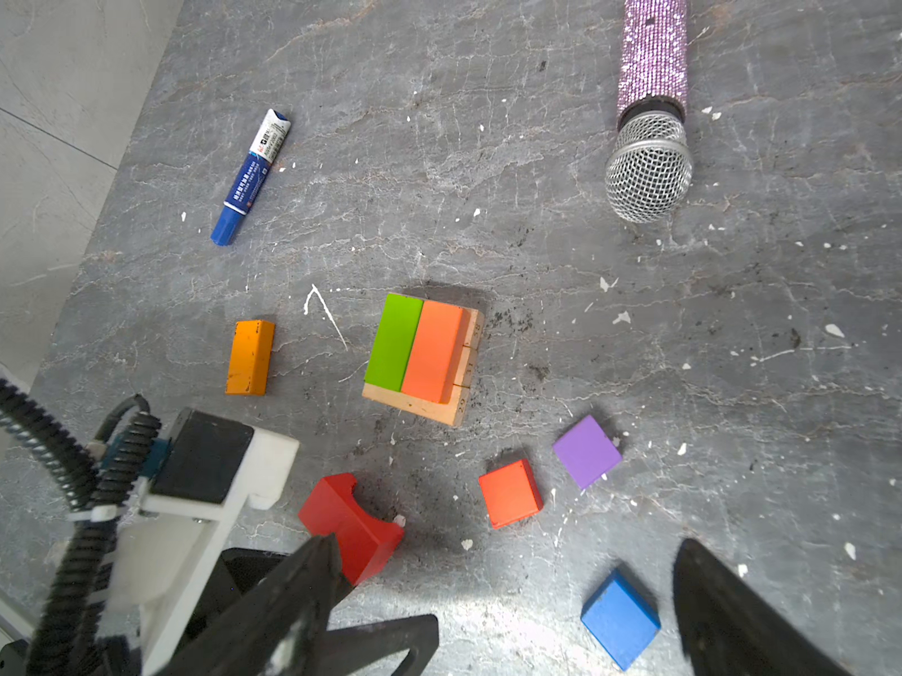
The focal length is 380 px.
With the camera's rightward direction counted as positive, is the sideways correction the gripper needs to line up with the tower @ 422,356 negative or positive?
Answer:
Negative
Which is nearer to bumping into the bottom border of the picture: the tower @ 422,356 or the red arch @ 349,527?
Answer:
The red arch
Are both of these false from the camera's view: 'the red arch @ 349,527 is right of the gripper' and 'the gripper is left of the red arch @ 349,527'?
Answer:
Yes
